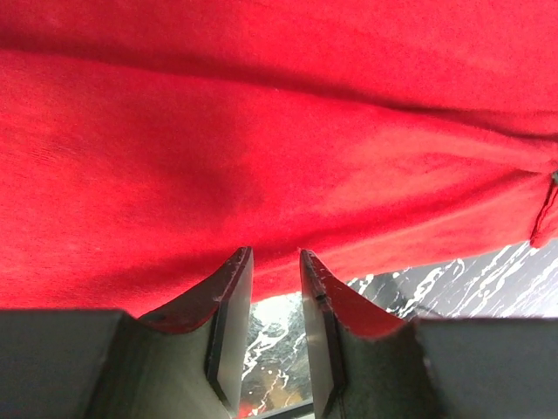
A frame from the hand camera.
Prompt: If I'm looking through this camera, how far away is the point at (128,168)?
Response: From where the picture was taken, the point at (128,168) is about 11.8 cm away.

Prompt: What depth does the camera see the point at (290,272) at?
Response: In camera coordinates, the point at (290,272) has a depth of 19.6 cm.

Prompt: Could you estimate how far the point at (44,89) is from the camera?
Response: Seen from the camera, the point at (44,89) lies at a depth of 9.3 cm.

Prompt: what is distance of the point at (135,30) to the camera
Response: The camera is separated from the point at (135,30) by 9.5 cm.

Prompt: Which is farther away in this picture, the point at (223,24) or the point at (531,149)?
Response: Of the two, the point at (223,24) and the point at (531,149), the farther is the point at (531,149).

